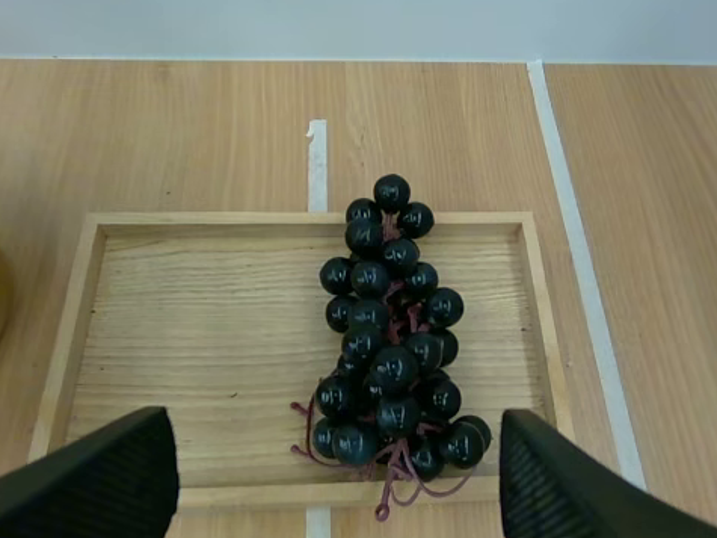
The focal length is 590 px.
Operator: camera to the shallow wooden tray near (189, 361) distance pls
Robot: about 32.2 cm
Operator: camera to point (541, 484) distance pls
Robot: about 8.9 cm
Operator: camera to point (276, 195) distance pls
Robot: about 38.4 cm
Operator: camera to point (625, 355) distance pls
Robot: about 32.9 cm
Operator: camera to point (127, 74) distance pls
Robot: about 43.4 cm
